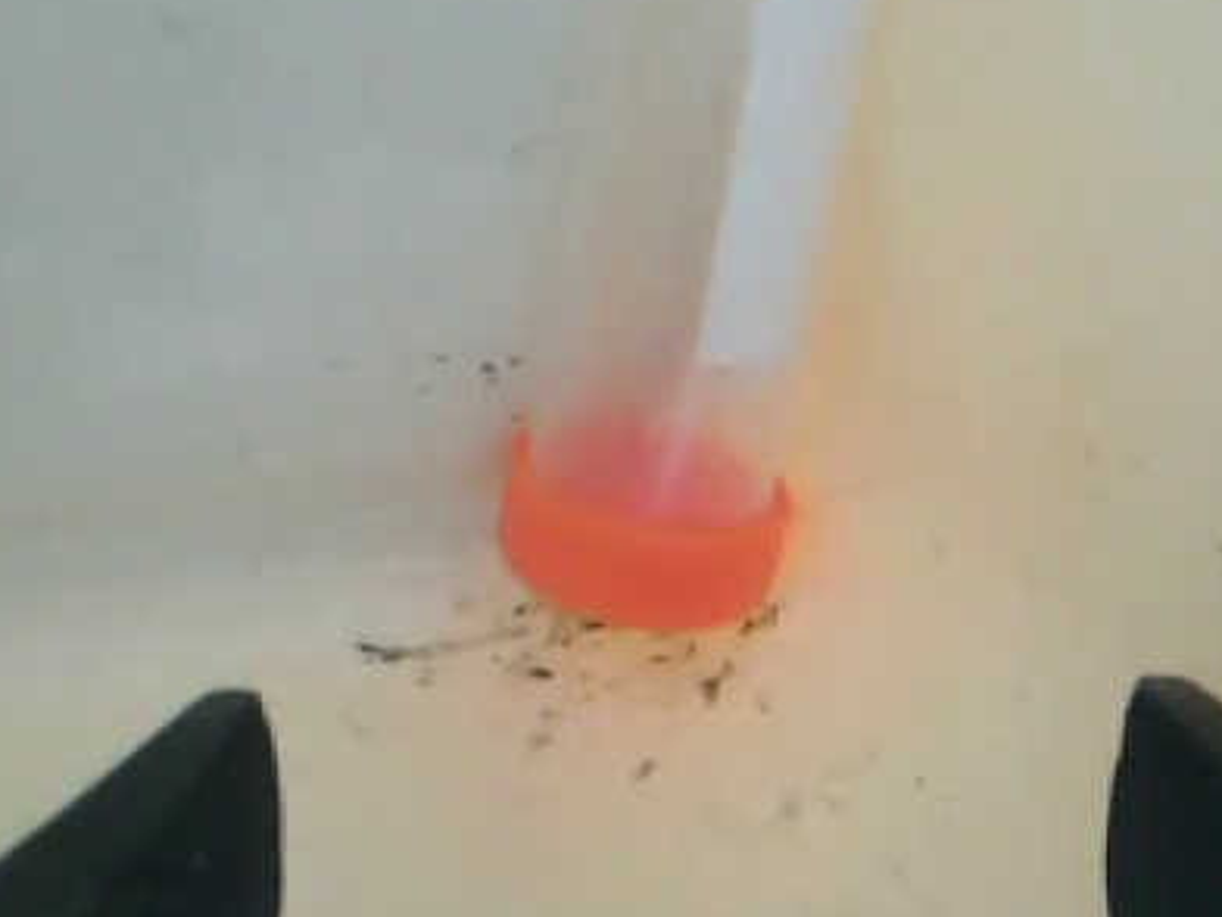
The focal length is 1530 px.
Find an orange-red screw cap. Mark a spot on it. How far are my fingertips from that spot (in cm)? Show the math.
Where the fingertips would meet: at (698, 792), depth ~ 12.0 cm
Orange-red screw cap: at (637, 531), depth ~ 19.6 cm
Forward = object depth - fingertip depth = 19.6 - 12.0 = 7.6 cm
Right of the fingertips ~ -0.8 cm
Down from the fingertips ~ -1.3 cm
Straight-line distance = sqrt(forward**2 + right**2 + down**2) = sqrt(7.6**2 + (-0.8)**2 + (-1.3)**2) = 7.8 cm
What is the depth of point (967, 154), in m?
0.192
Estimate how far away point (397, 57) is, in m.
0.164
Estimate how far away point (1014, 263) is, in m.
0.200
